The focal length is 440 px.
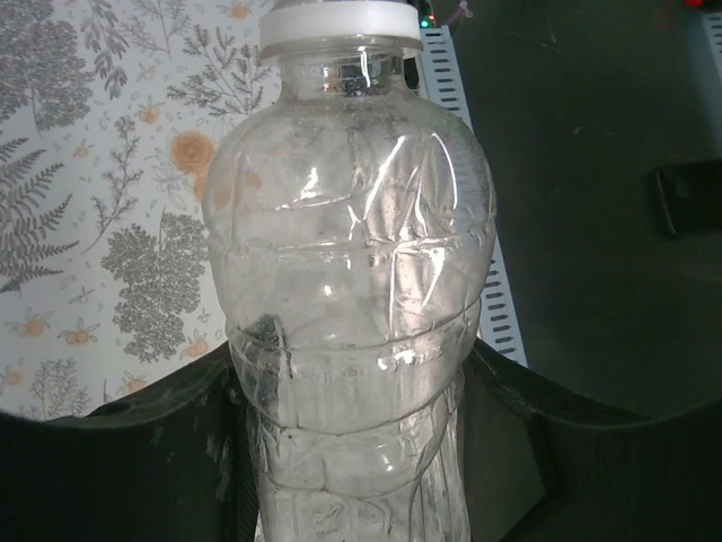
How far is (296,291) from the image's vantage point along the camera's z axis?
72 millimetres

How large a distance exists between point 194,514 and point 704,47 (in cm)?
71.8

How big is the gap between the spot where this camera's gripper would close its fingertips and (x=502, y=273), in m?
0.325

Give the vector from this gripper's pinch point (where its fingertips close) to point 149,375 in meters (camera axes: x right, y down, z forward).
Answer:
(-0.176, 0.068, 0.220)

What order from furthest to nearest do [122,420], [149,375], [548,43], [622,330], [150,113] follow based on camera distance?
[548,43], [622,330], [150,113], [149,375], [122,420]

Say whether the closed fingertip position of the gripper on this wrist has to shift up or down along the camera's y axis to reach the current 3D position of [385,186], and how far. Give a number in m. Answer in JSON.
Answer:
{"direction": "up", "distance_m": 0.033}

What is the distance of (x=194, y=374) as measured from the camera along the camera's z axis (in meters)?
0.096

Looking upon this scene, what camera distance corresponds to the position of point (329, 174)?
0.235ft

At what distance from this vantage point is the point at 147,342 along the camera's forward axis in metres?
0.373

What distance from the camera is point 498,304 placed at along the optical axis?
0.434 m

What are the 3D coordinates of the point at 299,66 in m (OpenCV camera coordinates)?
(-0.010, -0.036, 0.078)

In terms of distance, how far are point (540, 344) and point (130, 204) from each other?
40.7 centimetres

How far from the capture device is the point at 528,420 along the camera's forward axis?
6.6 centimetres

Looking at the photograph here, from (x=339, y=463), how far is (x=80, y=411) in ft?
1.186

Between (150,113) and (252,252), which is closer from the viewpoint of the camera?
(252,252)

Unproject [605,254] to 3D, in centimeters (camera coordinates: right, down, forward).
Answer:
(26.2, -1.8, 46.3)

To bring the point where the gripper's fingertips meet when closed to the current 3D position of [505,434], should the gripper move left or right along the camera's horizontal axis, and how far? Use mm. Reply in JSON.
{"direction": "right", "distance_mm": 25}

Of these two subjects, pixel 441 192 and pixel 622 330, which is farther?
pixel 622 330

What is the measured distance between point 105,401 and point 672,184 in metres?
0.609

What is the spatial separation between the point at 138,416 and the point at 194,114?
0.403 meters

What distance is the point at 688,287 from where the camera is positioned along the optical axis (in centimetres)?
47.0

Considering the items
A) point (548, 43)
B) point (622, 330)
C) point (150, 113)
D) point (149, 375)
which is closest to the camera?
point (149, 375)

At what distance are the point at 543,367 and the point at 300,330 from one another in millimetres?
415

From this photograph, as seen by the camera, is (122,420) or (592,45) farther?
(592,45)

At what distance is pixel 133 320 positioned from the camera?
1.228ft

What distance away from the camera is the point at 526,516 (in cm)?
7.0

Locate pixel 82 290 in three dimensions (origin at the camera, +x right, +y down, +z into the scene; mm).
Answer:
(-232, 16, 371)
